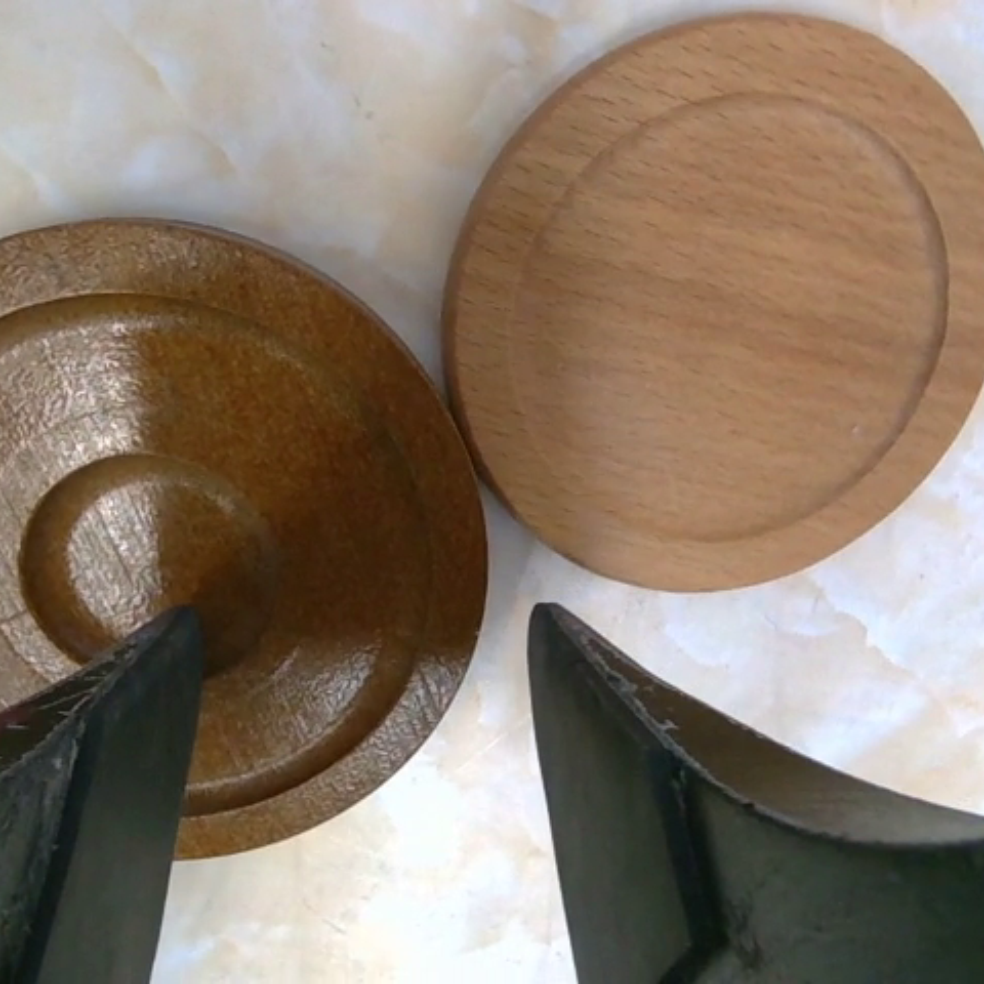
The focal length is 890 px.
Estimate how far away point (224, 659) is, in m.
0.151
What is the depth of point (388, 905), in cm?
17.9
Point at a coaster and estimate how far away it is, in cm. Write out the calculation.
Position in the image: (728, 277)
Endpoints: (513, 511), (938, 86)
Size in pixels = √((938 - 513)² + (511 - 86)²) = 601 px
Real size ≈ 8.8 cm
Distance = focal length × real size / size in pixels = 890 × 8.8 / 601 = 13.0 cm
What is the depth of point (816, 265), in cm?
13.7
